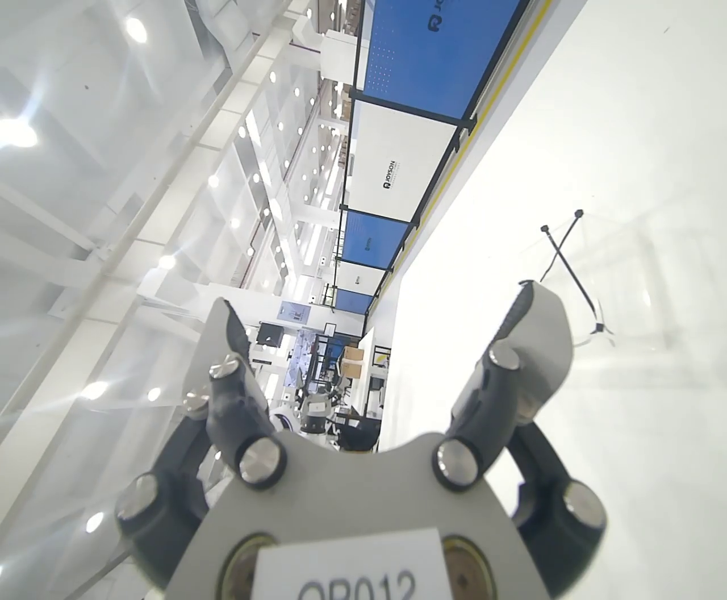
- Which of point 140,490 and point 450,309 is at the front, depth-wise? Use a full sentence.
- Measured from the camera, the closer of point 140,490 and point 450,309 is point 140,490.
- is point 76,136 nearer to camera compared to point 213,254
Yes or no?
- Yes.
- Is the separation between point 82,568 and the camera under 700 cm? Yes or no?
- Yes.
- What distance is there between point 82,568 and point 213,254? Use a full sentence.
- Measured in 3D, the distance from point 82,568 to point 213,254 is 452 cm.
